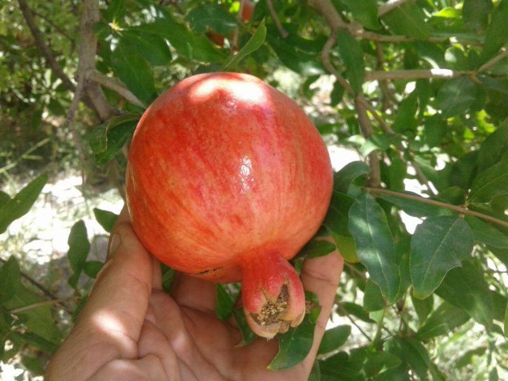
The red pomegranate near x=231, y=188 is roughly 9.4 centimetres across.
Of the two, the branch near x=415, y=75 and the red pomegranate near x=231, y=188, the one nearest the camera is the red pomegranate.
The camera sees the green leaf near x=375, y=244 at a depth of 36.9 centimetres.
